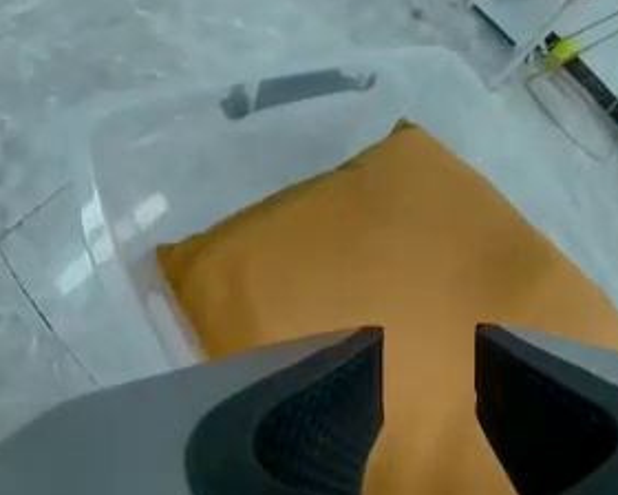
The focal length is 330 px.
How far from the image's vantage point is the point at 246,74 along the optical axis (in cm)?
28.4

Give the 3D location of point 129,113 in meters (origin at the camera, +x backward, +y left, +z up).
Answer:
(-0.246, 0.141, 0.090)

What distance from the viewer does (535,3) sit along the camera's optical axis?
2.667 feet

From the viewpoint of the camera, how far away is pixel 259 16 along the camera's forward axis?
0.67m

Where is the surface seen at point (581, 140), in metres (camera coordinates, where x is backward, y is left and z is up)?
(-0.909, -0.987, 0.360)

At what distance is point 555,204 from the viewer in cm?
73.6

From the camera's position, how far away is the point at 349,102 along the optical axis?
0.36 metres

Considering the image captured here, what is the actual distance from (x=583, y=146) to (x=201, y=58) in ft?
4.06

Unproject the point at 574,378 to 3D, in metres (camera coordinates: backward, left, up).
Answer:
(-0.063, -0.058, -0.036)

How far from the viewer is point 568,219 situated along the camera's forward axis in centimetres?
73.1

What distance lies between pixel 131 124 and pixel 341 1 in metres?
0.79

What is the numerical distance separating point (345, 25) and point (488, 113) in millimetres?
577

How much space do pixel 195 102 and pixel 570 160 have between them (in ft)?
3.61

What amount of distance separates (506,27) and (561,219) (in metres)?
0.86

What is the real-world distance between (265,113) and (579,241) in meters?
0.86

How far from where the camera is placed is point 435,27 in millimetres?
860

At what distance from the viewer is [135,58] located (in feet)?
1.86

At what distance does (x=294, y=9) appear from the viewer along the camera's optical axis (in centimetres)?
71.0
